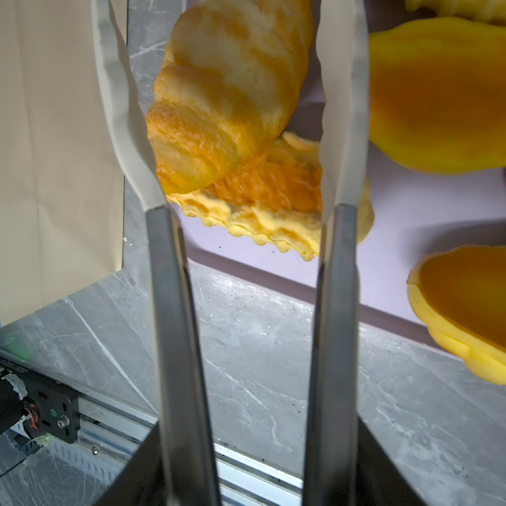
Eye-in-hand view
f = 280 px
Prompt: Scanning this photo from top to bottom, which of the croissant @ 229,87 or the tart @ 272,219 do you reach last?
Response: the tart

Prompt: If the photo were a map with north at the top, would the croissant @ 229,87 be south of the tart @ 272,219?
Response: no

